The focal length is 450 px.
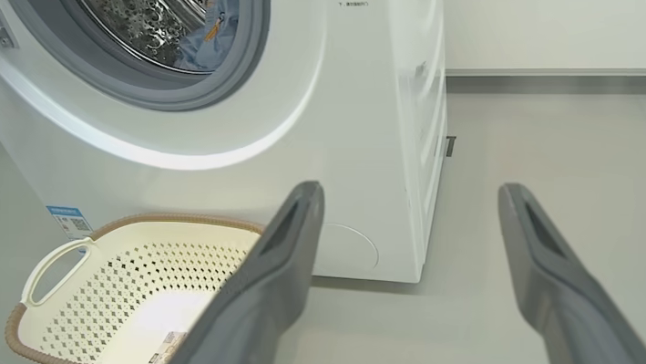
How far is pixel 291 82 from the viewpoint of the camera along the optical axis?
46.6cm

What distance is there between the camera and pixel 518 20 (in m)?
0.884

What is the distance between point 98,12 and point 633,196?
821 millimetres

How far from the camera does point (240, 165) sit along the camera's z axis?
21.33 inches

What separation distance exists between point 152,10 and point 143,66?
0.710ft

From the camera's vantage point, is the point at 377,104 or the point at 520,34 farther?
the point at 520,34

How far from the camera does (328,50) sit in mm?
413

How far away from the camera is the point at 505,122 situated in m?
0.916

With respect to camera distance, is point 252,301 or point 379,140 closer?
point 252,301

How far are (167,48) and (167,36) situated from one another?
4.5cm

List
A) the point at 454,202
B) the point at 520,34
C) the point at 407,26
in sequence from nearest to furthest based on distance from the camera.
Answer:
the point at 407,26, the point at 454,202, the point at 520,34

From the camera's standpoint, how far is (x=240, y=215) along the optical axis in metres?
0.600

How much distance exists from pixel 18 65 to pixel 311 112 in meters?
0.359

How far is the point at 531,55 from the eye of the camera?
92.4cm

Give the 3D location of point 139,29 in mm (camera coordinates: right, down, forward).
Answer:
(-274, -230, 712)

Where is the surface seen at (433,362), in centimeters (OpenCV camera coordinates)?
(13.0, 21.4, 53.3)

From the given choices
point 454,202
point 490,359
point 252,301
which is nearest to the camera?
point 252,301

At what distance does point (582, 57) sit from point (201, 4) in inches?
30.34

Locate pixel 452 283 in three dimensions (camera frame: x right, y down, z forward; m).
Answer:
(0.179, 0.141, 0.615)

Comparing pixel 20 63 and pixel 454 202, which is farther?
pixel 454 202

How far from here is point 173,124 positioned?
1.821ft

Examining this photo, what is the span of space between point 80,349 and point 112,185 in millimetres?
202

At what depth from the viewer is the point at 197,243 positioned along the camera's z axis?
638mm
